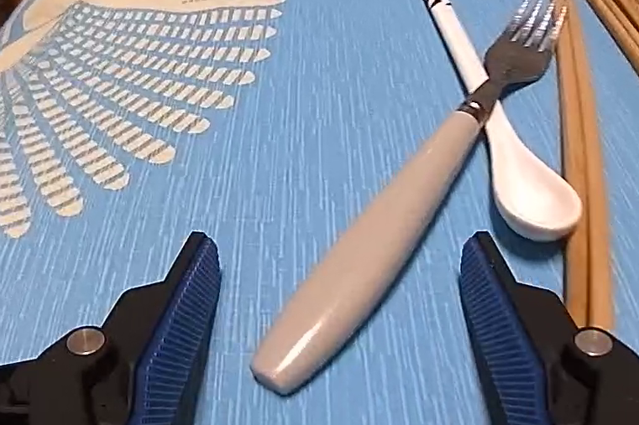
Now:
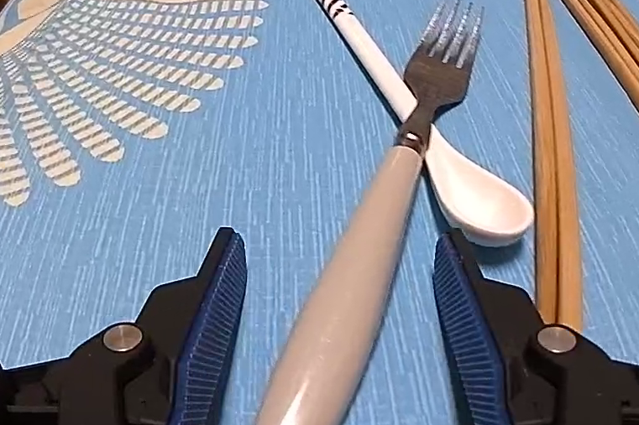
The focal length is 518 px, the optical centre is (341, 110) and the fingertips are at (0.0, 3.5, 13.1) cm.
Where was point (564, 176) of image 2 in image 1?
[595, 194]
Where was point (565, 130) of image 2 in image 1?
[595, 147]
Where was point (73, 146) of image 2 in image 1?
[76, 171]
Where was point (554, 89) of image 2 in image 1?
[583, 101]
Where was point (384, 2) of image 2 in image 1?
[403, 7]
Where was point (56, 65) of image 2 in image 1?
[59, 83]
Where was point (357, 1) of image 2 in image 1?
[374, 7]
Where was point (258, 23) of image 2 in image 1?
[270, 34]
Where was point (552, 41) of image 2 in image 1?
[580, 48]
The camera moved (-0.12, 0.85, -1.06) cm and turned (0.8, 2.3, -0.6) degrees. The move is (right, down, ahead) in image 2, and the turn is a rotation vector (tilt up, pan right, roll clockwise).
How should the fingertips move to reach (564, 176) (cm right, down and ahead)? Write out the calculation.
In image 1: (595, 194)
Lens distortion: too large to triangulate
Estimated depth: about 14.7 cm
Right of the camera: about 6.8 cm
Down from the camera: about 2.0 cm
From the fingertips = (right, down, depth) - fingertips = (6.8, 2.0, 14.7) - (0.0, 3.5, 13.1) = (6.8, -1.5, 1.6) cm
Is that point where the fingertips would close? no
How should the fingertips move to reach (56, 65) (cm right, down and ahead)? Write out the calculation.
In image 1: (59, 83)
Lens distortion: too large to triangulate
Estimated depth: about 18.3 cm
Right of the camera: about -11.3 cm
Down from the camera: about -1.8 cm
From the fingertips = (right, down, depth) - fingertips = (-11.3, -1.8, 18.3) - (0.0, 3.5, 13.1) = (-11.3, -5.3, 5.2) cm
Is that point where the fingertips would close? no
